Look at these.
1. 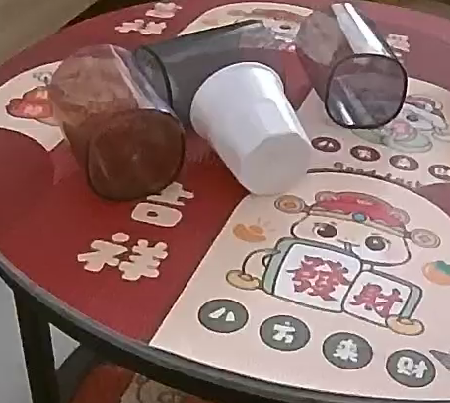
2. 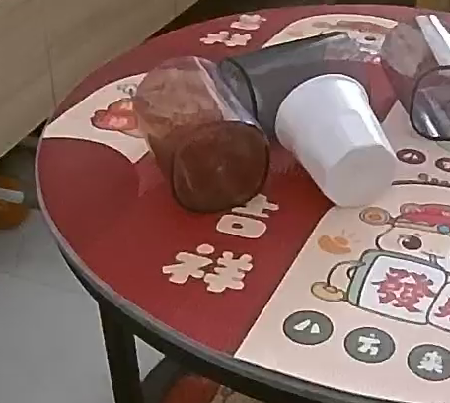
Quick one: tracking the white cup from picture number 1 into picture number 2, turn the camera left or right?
right

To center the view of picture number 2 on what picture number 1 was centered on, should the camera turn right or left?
right

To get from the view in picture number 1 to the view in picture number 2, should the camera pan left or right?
left

